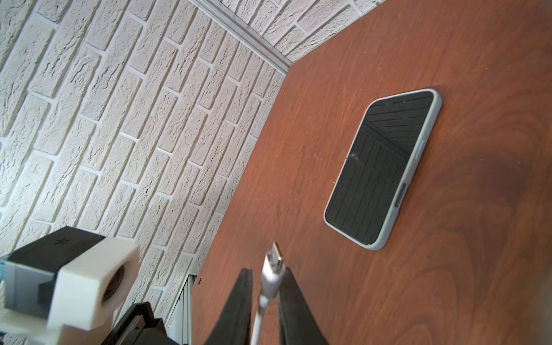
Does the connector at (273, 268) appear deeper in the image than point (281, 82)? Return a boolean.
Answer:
False
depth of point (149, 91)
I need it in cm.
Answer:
52.5cm.
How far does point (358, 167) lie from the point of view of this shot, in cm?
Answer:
22.0cm.
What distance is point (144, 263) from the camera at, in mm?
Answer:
581mm.
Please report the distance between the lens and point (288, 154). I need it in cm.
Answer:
39.6cm.
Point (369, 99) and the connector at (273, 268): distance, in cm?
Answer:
25.9cm.
